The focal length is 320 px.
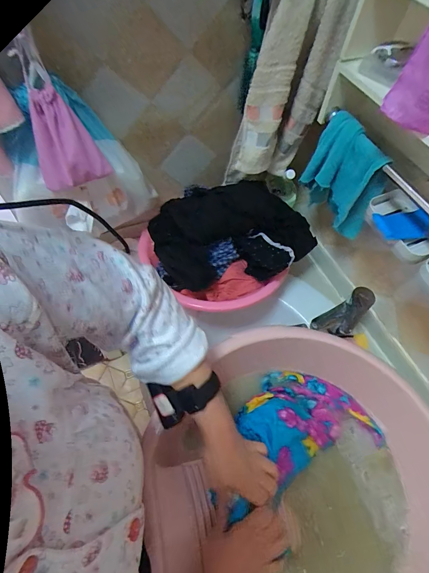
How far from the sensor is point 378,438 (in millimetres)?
571

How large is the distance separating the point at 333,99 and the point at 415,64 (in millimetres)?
187

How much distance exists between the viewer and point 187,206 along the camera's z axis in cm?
66.7

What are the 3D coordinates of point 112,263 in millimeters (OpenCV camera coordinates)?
(-105, -24, 336)

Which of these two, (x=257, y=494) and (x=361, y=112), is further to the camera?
(x=361, y=112)

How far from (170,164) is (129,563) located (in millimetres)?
718

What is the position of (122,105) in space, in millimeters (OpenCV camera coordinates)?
(-176, -347, 620)

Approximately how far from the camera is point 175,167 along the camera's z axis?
776mm

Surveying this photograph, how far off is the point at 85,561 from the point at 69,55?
64.3cm

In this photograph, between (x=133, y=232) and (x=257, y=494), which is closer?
(x=257, y=494)

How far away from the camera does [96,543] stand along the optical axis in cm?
23.0

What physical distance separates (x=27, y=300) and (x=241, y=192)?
1.735ft

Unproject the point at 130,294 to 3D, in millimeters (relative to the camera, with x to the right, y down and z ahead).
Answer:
(-90, 8, 347)

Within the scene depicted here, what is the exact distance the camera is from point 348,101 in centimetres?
55.1

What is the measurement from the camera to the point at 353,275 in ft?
2.595

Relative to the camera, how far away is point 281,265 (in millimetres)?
668

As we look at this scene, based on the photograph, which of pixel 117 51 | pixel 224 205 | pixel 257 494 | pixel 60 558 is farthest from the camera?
pixel 224 205

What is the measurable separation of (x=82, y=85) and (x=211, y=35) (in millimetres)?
251

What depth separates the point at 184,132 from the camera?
698 mm

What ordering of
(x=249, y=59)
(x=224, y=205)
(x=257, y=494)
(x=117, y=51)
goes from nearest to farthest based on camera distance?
(x=257, y=494) < (x=117, y=51) < (x=249, y=59) < (x=224, y=205)

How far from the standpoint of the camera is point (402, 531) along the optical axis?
50.8 cm

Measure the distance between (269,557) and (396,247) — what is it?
0.469 m

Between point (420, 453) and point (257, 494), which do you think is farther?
point (420, 453)
